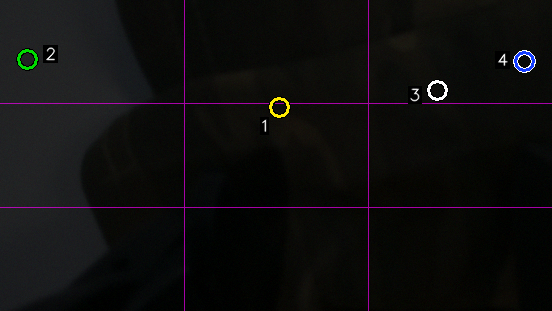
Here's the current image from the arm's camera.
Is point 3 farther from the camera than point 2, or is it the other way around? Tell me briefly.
Looks like point 2.
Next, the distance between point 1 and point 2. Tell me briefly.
8.4 cm
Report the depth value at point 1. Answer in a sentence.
Its depth is about 11.8 cm.
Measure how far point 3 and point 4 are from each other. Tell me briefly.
Somewhere around 2.0 cm.
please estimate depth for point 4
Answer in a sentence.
That's 10.5 cm.
